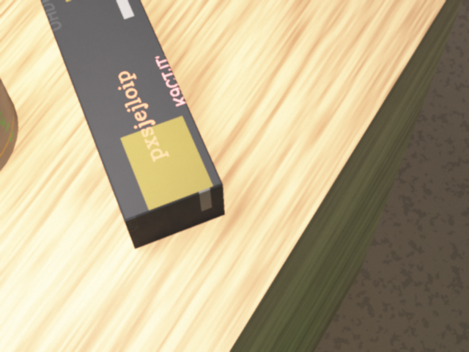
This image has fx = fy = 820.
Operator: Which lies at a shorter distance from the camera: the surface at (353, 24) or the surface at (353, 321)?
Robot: the surface at (353, 24)
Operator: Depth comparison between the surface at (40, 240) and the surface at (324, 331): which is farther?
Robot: the surface at (324, 331)
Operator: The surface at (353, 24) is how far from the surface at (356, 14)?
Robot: 0.3 inches
